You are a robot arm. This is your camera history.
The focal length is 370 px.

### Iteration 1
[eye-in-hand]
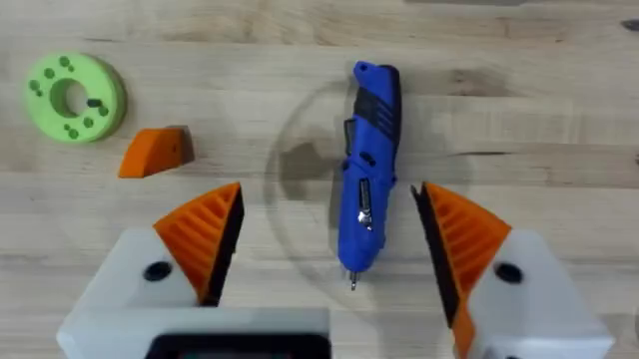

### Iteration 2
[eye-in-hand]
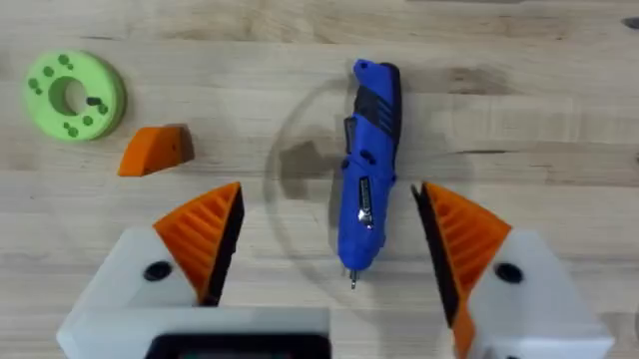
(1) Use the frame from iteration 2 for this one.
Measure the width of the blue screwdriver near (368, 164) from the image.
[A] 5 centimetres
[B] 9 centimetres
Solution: [A] 5 centimetres
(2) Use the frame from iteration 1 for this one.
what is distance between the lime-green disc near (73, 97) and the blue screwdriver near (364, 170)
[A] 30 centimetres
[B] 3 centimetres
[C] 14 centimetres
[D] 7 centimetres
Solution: [A] 30 centimetres
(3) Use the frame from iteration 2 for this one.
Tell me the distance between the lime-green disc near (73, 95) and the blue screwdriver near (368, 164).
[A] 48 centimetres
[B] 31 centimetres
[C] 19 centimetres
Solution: [B] 31 centimetres
